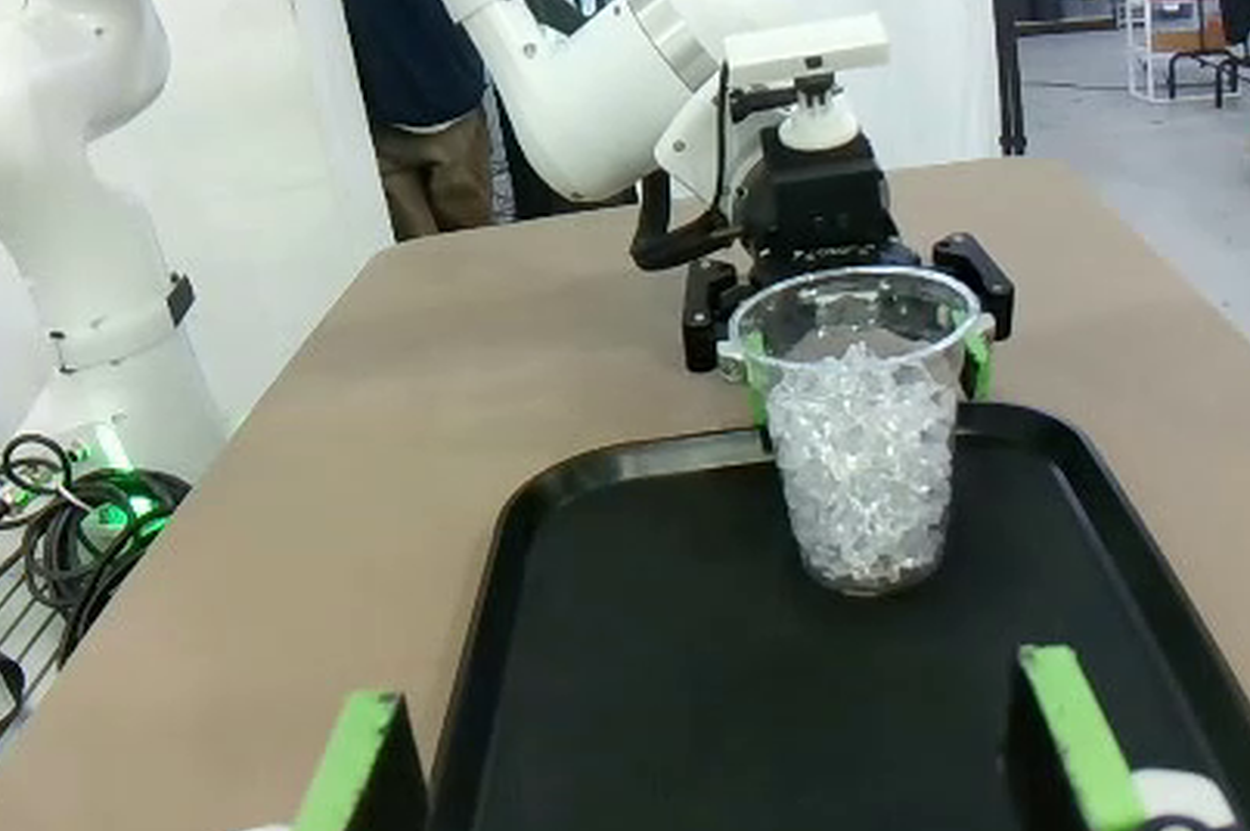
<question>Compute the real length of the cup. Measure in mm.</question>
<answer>Estimated 122 mm.</answer>
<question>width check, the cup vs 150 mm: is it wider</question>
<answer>No.</answer>
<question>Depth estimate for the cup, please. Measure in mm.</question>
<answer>Roughly 385 mm.</answer>
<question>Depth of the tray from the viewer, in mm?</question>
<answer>Approximately 328 mm.</answer>
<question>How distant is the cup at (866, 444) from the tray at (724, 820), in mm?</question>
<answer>It's about 138 mm.</answer>
